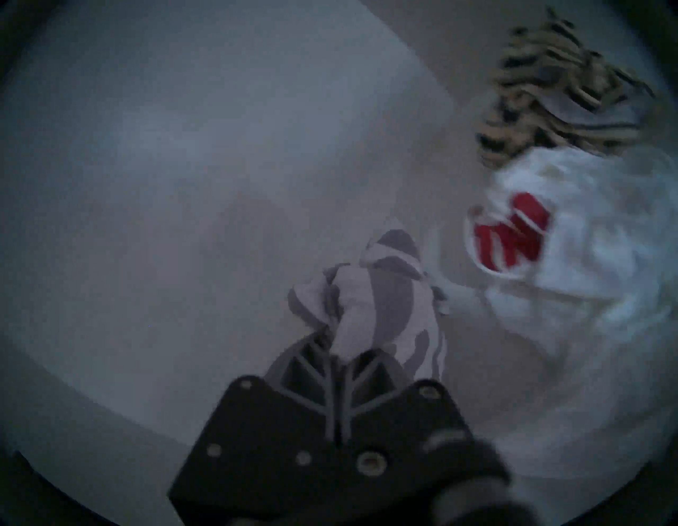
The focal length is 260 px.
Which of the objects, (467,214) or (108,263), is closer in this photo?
(467,214)

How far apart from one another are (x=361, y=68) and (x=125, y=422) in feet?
2.71

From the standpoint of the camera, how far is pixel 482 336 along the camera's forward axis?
0.23 meters

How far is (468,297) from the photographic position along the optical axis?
26.9 centimetres

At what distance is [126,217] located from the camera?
0.37 meters

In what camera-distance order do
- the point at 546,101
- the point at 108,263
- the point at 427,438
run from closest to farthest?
the point at 427,438, the point at 546,101, the point at 108,263

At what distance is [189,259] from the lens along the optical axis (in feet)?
1.36

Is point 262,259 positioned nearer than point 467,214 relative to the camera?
No

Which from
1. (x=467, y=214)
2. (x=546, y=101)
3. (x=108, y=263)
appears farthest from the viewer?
(x=108, y=263)

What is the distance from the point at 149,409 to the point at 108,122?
50.7 centimetres

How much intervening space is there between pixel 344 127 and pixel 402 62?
224 millimetres

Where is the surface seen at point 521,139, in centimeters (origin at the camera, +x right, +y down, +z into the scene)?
(20.2, -13.3, 25.1)

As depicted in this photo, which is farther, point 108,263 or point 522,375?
point 108,263

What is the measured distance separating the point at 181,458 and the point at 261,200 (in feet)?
1.65

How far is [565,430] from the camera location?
0.420 ft

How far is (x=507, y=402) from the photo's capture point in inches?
6.86

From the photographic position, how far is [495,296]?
24.2 cm

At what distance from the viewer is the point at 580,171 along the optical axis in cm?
17.7

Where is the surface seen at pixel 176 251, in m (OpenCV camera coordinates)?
(-0.267, -0.017, 0.407)

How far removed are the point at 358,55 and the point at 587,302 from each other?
1.880 feet

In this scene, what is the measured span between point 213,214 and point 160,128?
0.16m

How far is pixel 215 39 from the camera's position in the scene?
0.38 metres

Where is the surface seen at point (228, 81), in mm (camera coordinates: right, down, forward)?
(-188, -311, 401)
